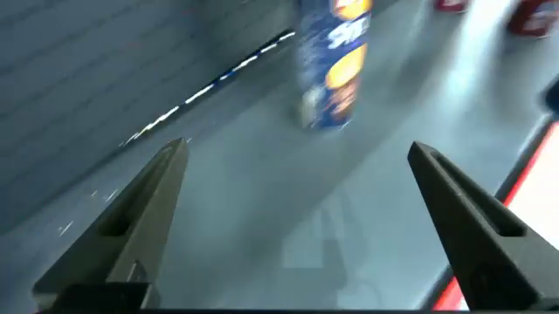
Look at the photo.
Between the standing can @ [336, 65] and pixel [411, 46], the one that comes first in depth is the standing can @ [336, 65].
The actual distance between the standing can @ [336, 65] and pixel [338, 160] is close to one hundred eight millimetres.
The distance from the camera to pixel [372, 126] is three hundred fifty millimetres.
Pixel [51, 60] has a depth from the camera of two hundred twenty-two millimetres.
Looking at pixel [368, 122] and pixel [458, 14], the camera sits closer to pixel [368, 122].
